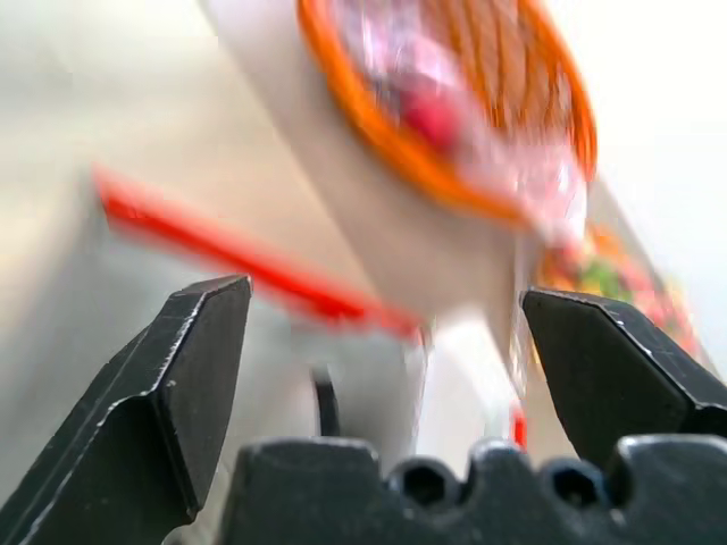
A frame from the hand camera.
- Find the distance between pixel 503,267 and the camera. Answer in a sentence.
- It's roughly 0.358 m from the lens.
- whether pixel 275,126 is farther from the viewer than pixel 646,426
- Yes.
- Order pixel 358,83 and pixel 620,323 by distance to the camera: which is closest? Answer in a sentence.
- Pixel 620,323 is closest.
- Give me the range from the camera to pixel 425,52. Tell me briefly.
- About 0.270 m.
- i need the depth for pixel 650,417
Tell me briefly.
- Roughly 0.064 m.
